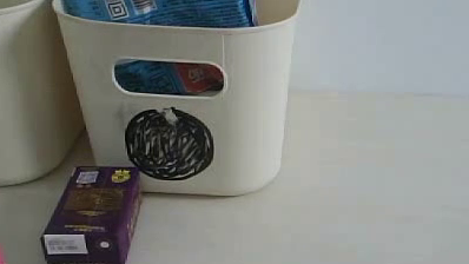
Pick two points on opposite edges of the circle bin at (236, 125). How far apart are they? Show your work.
Physical size: about 15.6 cm
Edge pixels: (82, 108), (288, 69)
Size in pixels = sqrt((288 - 82)^2 + (108 - 69)^2) = 210 px
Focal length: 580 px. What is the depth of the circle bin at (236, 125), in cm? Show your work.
Depth = focal length * physical size / size in pixels = 580 * 15.6 / 210 = 43.1 cm
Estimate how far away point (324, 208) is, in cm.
46.8
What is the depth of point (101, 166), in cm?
46.8
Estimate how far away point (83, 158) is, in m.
0.52
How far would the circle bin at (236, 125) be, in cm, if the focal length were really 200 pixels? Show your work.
Depth = focal length * physical size / size in pixels = 200 * 15.6 / 210 = 14.9 cm
